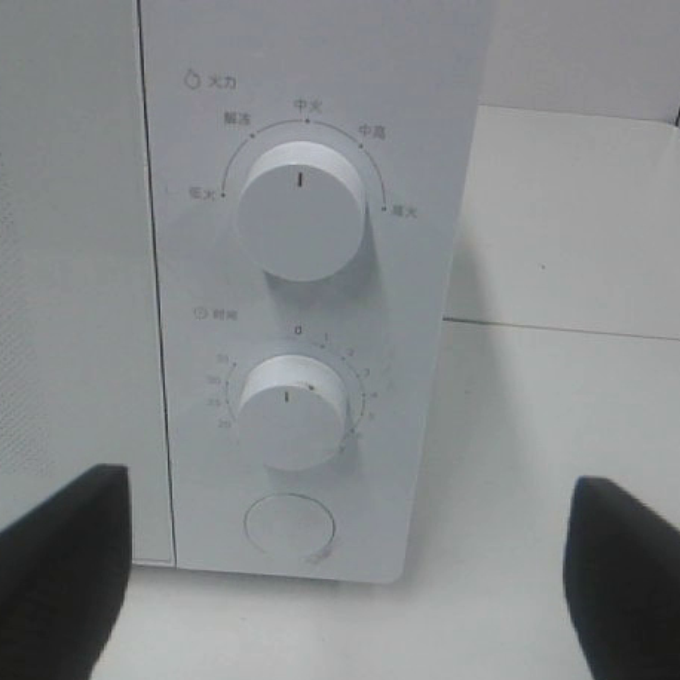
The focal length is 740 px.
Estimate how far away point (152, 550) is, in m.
0.302
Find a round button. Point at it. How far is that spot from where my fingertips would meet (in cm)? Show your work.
Where the fingertips would meet: at (359, 520), depth: about 12.0 cm
Round button: at (291, 526), depth: about 29.1 cm
Ahead = object depth - fingertip depth = 29.1 - 12.0 = 17.1 cm
Right of the fingertips: about -2.6 cm
Down from the fingertips: about 4.6 cm
Distance = sqrt(ahead^2 + right^2 + down^2) = sqrt(17.1^2 + (-2.6)^2 + 4.6^2) = 17.9 cm
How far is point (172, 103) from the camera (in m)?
0.211
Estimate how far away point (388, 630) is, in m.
0.307
